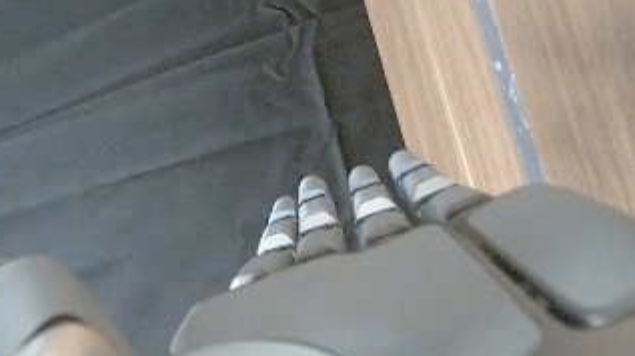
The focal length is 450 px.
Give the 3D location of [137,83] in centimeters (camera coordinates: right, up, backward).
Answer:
(-22.4, 10.9, -51.8)

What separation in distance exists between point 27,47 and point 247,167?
1.070ft

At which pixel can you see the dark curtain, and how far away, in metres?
(39, 71), 0.519 metres

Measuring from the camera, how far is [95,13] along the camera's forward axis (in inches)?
20.45

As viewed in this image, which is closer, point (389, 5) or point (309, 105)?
point (389, 5)

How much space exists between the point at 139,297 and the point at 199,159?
0.548ft

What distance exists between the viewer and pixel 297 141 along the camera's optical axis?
1.696ft

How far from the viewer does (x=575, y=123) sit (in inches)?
8.13

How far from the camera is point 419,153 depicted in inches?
18.18

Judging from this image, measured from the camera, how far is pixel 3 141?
0.518 metres

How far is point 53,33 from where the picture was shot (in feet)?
1.704

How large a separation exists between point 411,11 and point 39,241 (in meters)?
0.489

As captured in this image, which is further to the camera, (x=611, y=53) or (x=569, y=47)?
(x=569, y=47)

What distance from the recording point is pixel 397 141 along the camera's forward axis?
1.697 feet

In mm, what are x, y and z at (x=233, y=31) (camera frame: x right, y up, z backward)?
(-103, 164, -518)

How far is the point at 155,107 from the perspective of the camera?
51.8 cm

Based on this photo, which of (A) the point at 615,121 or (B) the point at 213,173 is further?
(B) the point at 213,173

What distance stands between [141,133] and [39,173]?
0.143m
